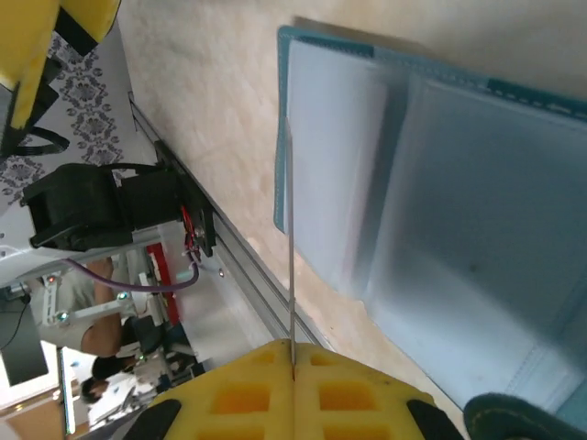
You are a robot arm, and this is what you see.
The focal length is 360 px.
A straight line from the card @ (332, 174) to the spot at pixel (10, 216) would be 360 mm long.
From the viewpoint of this photo, the card @ (332, 174) is 148 mm away.
The spot at pixel (495, 275) sits 96 mm from the camera.
The distance from the camera to the spot at pixel (211, 408) is 65 mm.
Of the spot at pixel (198, 48) and the spot at pixel (10, 216), the more remote from the camera is the spot at pixel (10, 216).
